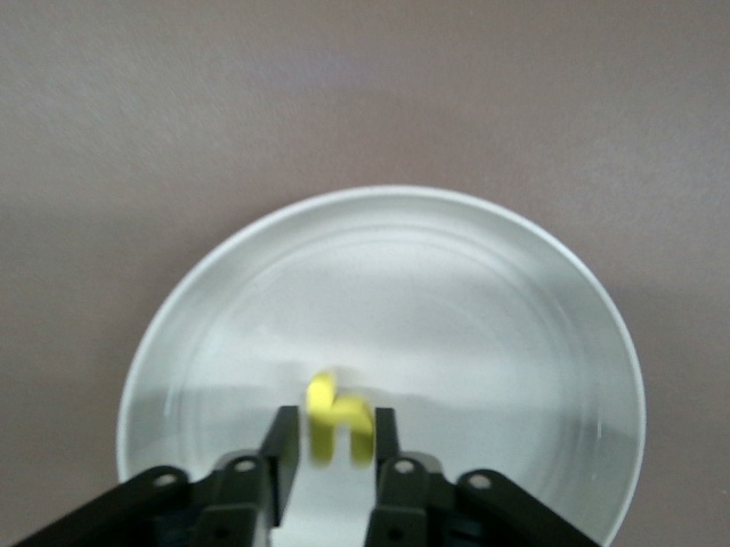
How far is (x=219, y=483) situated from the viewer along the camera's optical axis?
0.112 m

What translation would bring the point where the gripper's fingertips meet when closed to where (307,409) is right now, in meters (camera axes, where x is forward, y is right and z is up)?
(0.007, -0.013, 0.008)

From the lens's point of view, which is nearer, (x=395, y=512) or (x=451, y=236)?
(x=395, y=512)

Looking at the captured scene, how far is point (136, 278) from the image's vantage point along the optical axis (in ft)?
0.565

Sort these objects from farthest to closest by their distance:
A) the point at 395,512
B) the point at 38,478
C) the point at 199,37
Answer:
the point at 38,478
the point at 199,37
the point at 395,512

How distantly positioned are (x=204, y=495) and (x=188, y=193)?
0.355 ft

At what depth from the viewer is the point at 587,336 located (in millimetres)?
172

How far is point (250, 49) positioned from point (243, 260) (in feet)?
0.260

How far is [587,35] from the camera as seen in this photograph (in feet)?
0.565

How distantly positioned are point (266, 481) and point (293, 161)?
0.113 metres

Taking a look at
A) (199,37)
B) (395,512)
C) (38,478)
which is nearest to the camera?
(395,512)

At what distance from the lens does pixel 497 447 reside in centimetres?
18.7

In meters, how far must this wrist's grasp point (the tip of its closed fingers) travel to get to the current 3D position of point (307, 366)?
0.029

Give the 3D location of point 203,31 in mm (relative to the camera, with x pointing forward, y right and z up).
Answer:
(161, -61, 90)

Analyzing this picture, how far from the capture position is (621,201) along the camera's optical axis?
18.3 centimetres

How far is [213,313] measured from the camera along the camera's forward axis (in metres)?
0.161

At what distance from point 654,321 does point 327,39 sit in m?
0.180

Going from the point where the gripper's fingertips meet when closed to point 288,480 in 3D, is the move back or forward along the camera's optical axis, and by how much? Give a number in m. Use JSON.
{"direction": "back", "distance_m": 0.024}

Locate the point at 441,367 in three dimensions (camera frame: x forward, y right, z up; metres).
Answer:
(0.180, 0.030, -0.038)

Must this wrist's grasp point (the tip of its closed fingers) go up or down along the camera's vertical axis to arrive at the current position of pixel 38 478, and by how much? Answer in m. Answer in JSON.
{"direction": "down", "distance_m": 0.025}

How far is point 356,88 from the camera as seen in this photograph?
168 mm

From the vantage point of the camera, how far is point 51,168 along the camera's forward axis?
6.45 inches

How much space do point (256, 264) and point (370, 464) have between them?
0.091m

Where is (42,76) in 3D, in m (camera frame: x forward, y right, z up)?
(0.159, -0.118, 0.072)

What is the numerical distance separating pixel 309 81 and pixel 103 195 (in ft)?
0.294

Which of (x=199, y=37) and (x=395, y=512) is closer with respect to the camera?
(x=395, y=512)
